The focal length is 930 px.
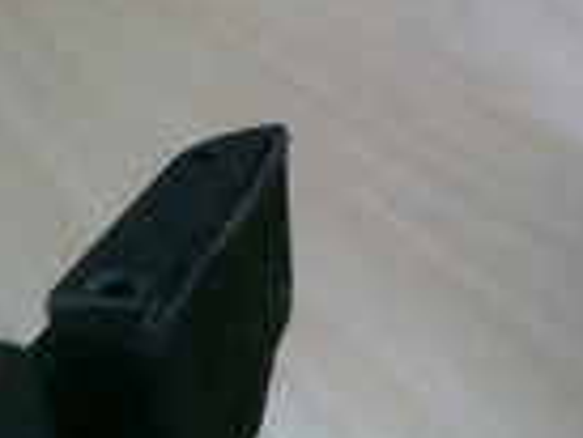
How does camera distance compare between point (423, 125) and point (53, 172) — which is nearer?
point (423, 125)

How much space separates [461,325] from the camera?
182 millimetres

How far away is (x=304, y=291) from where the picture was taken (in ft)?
0.682

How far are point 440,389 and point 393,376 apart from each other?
11 mm

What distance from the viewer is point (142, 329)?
0.229 feet

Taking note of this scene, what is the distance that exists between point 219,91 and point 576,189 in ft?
0.346

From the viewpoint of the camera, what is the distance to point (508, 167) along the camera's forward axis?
19.0 cm

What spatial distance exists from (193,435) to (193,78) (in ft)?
0.617

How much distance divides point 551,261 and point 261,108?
0.091 metres

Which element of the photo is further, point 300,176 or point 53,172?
point 53,172

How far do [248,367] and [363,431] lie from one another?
10.3 cm

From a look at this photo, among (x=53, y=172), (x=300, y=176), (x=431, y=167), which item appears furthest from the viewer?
(x=53, y=172)

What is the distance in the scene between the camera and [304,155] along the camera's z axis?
22.3cm

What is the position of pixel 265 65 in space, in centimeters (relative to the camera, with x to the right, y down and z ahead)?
(-0.6, -4.0, 24.2)

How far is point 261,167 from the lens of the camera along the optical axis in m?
0.093

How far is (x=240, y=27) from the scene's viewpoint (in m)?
0.254

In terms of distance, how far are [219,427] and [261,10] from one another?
0.185 metres

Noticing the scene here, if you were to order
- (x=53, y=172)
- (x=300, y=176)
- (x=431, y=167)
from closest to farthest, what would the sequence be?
(x=431, y=167) < (x=300, y=176) < (x=53, y=172)

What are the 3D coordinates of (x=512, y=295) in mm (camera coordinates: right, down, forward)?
(43, 15, 178)

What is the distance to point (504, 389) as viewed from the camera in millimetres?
172

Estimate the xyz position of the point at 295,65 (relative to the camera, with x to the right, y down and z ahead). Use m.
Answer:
(0.002, -0.039, 0.236)

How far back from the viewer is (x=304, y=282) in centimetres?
20.9
